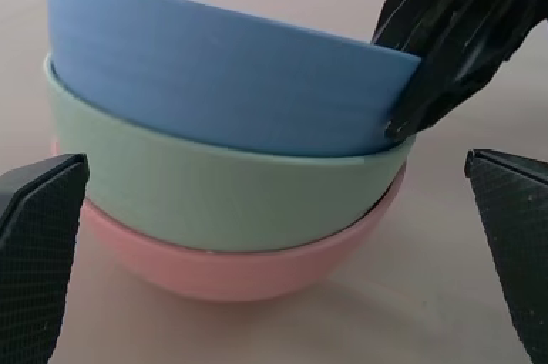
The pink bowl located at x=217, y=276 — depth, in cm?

~18.1 centimetres

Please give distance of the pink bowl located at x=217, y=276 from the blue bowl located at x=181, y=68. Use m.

~0.073 metres

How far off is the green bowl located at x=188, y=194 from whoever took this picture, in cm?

~16.5 centimetres

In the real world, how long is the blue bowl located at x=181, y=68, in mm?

~106 millimetres

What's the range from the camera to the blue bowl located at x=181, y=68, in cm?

~14.8 centimetres

